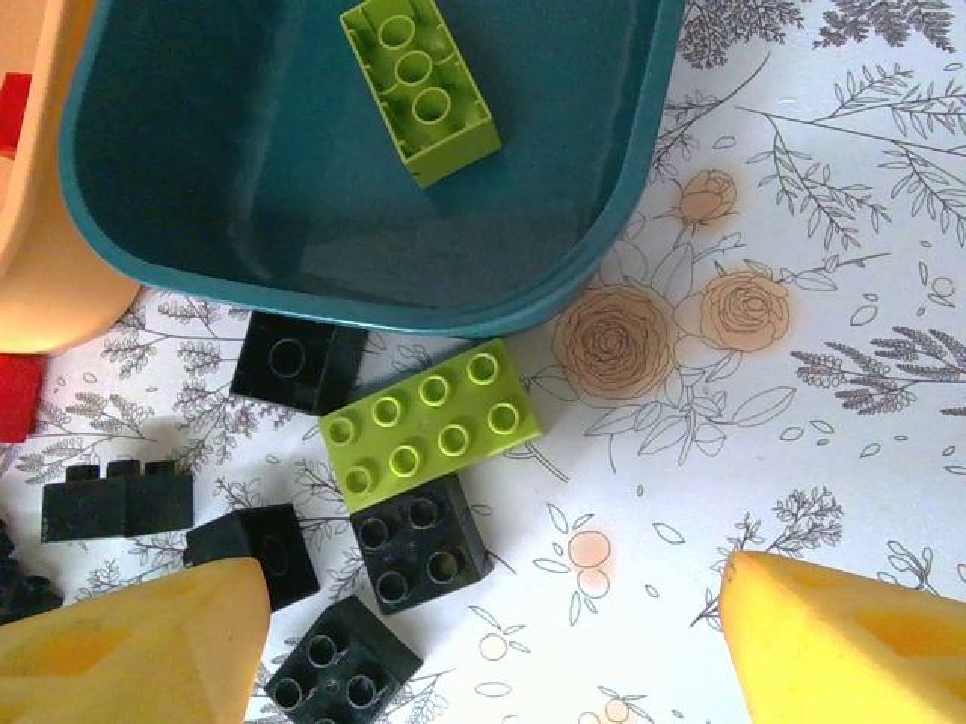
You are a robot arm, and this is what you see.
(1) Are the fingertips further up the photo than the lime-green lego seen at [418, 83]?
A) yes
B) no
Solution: B
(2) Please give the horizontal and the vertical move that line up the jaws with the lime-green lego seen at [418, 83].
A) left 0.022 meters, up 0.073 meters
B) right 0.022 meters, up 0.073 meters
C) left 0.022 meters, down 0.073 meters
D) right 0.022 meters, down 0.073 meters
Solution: A
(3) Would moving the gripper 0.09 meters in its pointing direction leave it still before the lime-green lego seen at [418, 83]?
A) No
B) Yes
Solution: B
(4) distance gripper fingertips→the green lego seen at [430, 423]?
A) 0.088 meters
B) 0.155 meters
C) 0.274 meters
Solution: A
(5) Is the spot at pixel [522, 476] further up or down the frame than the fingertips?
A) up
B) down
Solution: A
